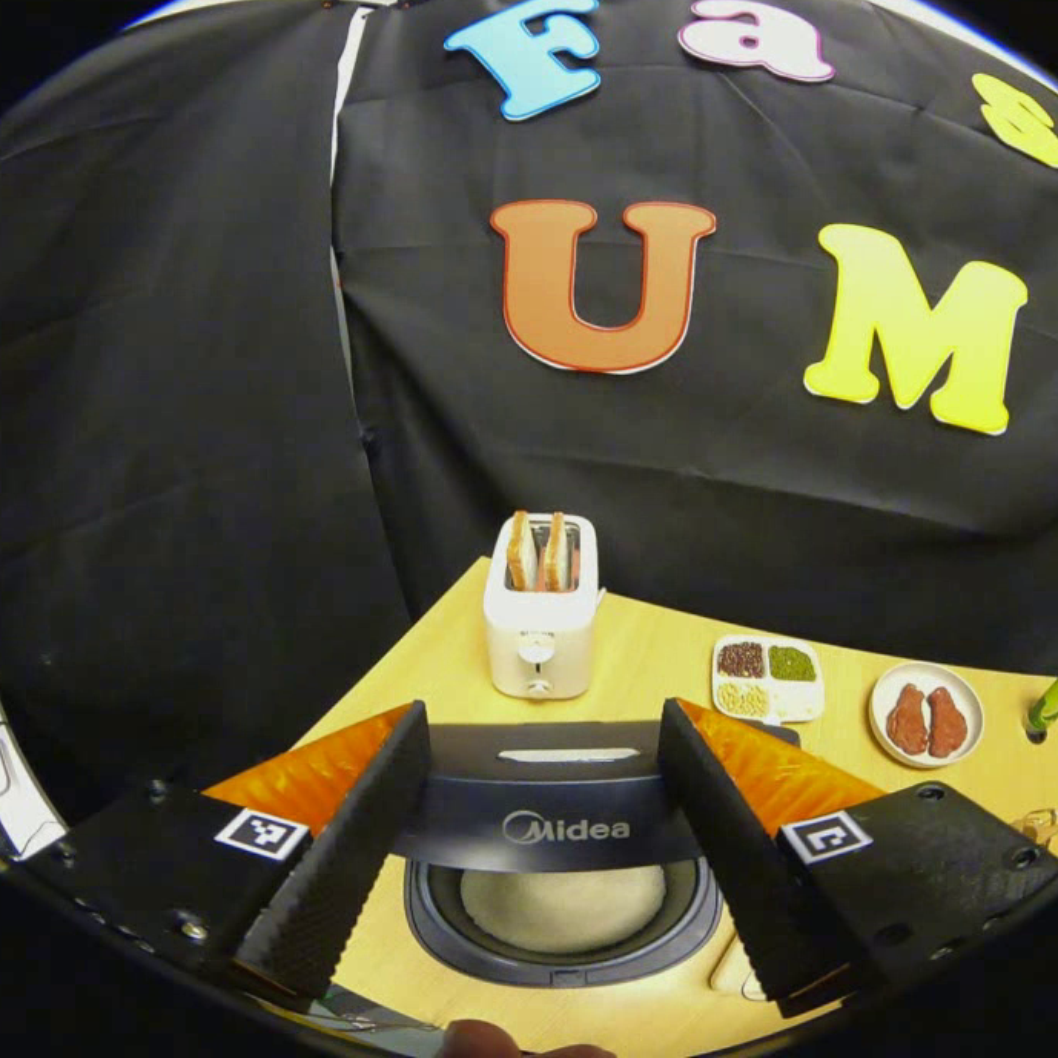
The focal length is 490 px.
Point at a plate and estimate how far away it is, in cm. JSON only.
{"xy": [926, 714], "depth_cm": 46.6}
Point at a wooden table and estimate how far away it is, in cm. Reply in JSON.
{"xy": [661, 651], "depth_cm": 61.8}
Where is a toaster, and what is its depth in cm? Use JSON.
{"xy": [542, 604], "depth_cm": 48.5}
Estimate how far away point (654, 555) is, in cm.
79.3
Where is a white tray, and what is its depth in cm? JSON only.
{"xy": [767, 677], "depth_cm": 56.0}
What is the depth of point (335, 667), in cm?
93.1
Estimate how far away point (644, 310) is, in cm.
61.2
